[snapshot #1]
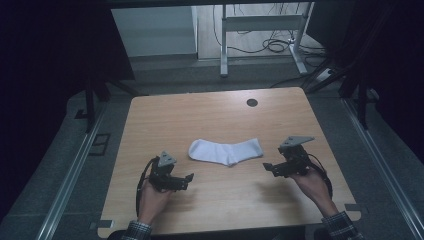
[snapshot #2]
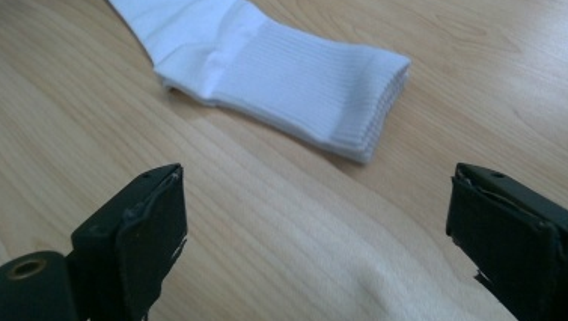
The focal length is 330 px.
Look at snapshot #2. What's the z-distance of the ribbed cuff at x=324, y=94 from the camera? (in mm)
196
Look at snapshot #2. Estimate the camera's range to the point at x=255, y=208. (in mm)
175
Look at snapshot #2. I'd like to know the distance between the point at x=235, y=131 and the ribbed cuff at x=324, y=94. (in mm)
58
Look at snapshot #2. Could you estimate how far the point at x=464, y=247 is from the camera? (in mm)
88
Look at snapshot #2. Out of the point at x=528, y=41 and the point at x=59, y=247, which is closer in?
point at x=59, y=247
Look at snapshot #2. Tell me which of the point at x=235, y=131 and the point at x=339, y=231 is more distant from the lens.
point at x=235, y=131
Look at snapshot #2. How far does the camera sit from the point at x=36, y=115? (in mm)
215
